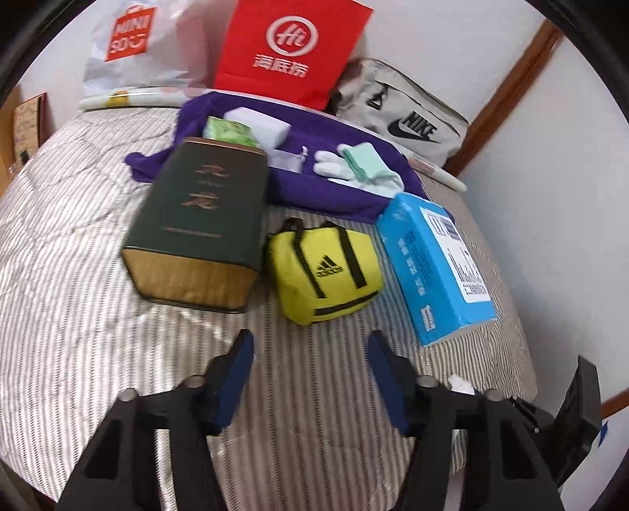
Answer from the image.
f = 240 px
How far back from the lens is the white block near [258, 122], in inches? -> about 10.3 inches
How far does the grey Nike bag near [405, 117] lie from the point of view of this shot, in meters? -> about 0.396 meters
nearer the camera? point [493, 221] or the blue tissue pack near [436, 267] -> the blue tissue pack near [436, 267]
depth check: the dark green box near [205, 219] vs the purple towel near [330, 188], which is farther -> the purple towel
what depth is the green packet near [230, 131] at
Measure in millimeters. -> about 200 millimeters
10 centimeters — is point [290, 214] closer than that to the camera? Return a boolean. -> false
